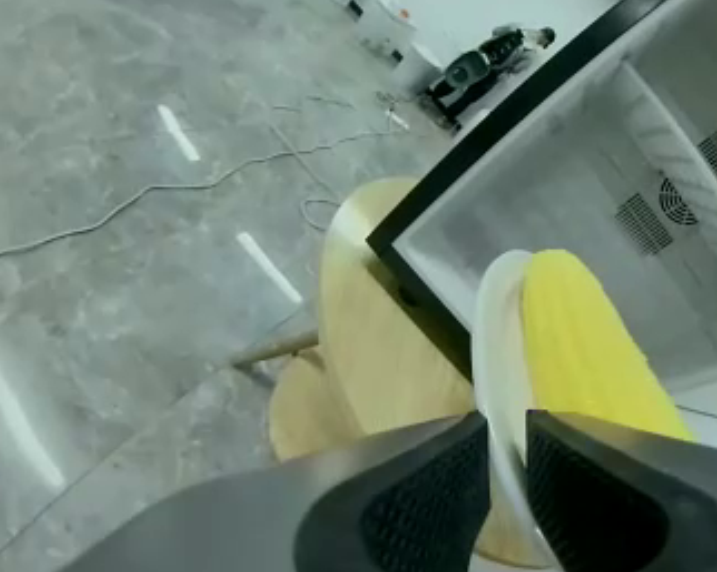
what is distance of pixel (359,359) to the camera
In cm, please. Pixel (359,359) sits about 28.9 cm away.
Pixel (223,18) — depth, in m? 1.806 m or so.
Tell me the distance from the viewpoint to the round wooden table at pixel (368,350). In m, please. I'd say 0.299 m.
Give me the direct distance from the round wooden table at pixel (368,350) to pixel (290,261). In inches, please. I get 39.8 in.
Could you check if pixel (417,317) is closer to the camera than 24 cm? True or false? False.
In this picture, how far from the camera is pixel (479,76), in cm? Approximately 285.2 cm.
